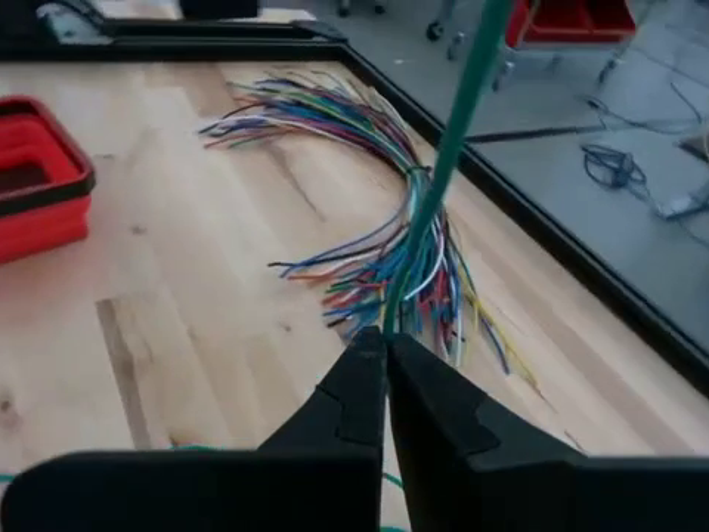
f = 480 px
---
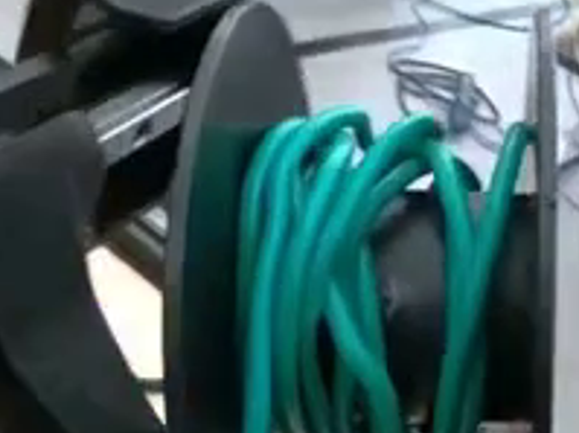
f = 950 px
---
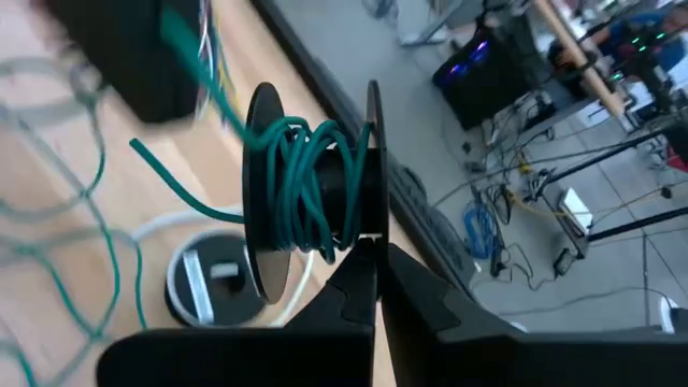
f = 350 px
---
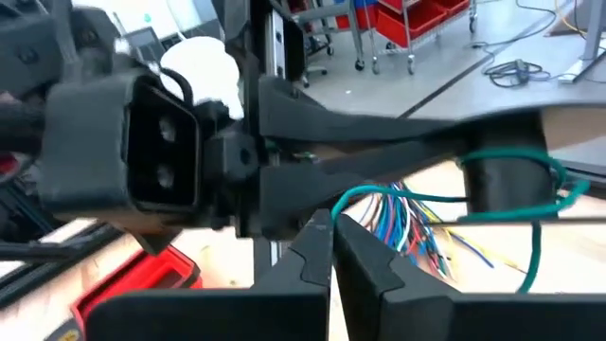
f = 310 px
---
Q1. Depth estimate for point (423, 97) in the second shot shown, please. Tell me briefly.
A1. I'd estimate 270 cm.

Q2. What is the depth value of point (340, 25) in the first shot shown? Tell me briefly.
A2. Estimated at 305 cm.

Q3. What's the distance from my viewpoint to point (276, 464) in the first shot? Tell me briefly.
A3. Estimated at 3 cm.

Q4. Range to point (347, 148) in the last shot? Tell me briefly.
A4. Around 13 cm.

